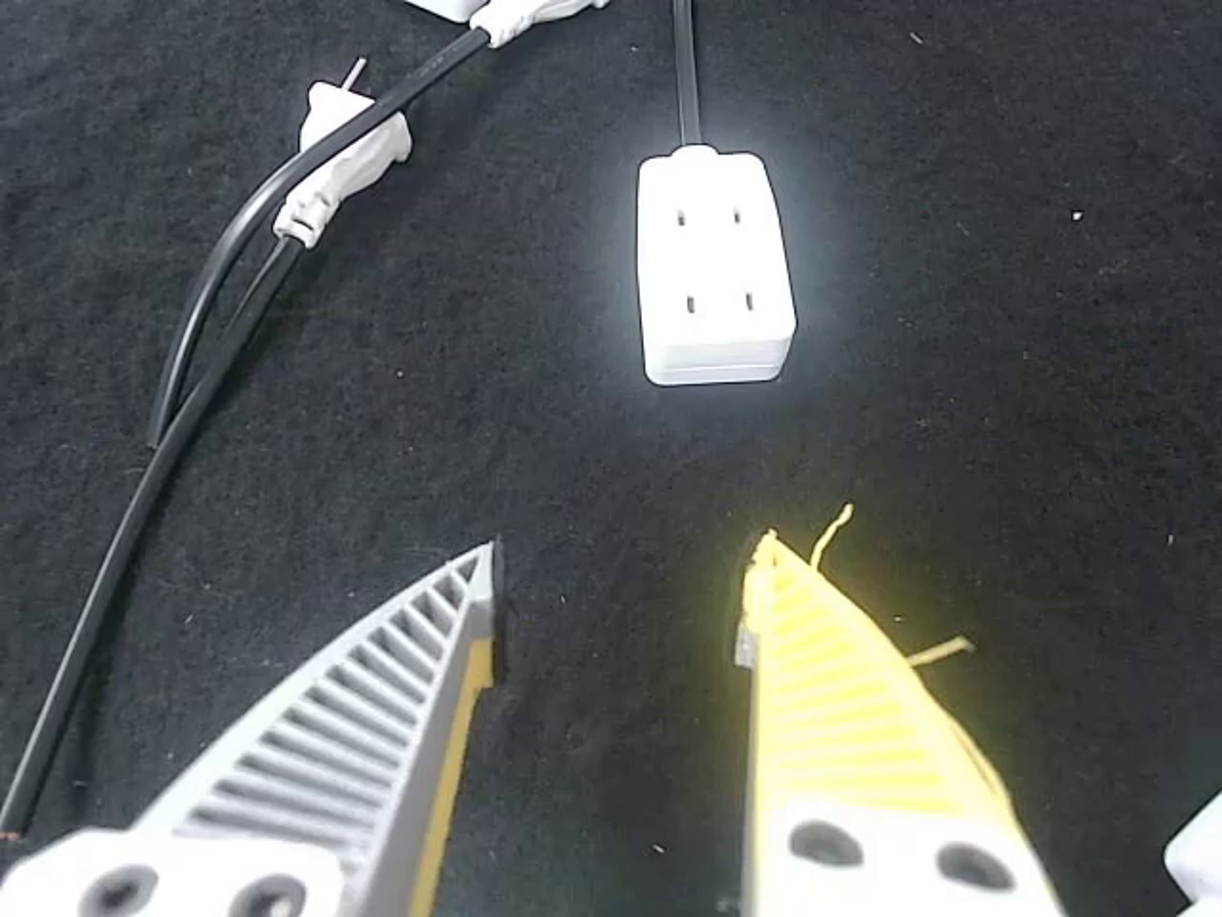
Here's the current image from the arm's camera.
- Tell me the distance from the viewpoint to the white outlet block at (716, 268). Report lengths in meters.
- 0.176 m
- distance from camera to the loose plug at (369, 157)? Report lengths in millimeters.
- 199 mm
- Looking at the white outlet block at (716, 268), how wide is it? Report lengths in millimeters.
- 31 mm
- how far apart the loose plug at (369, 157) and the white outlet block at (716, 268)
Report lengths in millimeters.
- 85 mm
